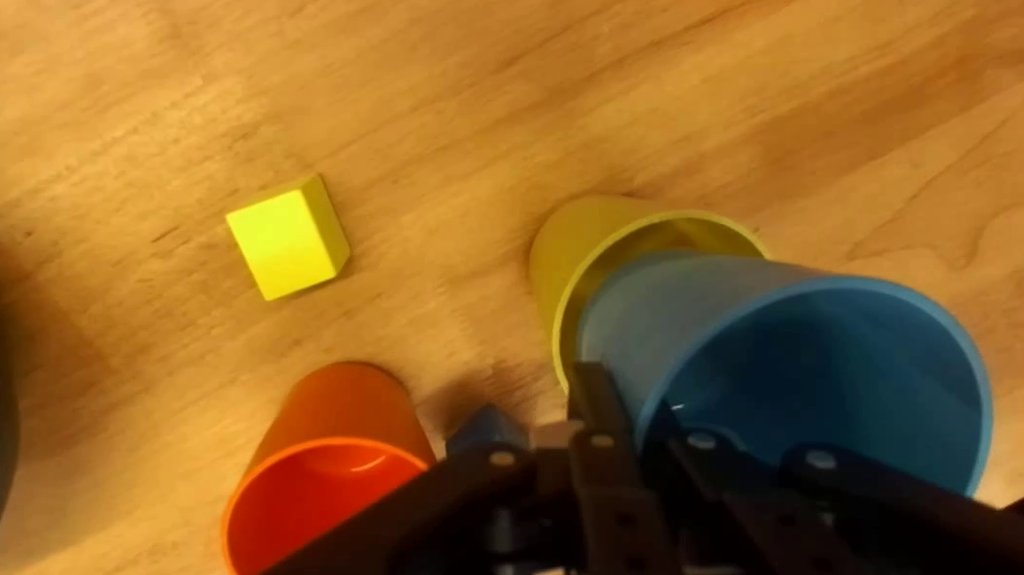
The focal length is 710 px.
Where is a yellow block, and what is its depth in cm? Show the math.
Location: (286, 229)
Edge pixels: (273, 197), (309, 286)
Span in pixels = √((309 − 273)² + (286 − 197)²) = 96 px
Physical span ≈ 3.4 cm
Depth = focal length × physical span ÷ span in pixels = 710 × 3.4 ÷ 96 = 25.1 cm
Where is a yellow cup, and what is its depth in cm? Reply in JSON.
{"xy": [602, 231], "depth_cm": 21.9}
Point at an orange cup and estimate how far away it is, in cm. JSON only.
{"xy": [282, 502], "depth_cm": 27.6}
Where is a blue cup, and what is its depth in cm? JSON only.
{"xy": [791, 355], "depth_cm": 19.5}
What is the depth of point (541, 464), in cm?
12.8
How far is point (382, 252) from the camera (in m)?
0.287
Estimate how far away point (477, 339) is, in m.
0.308
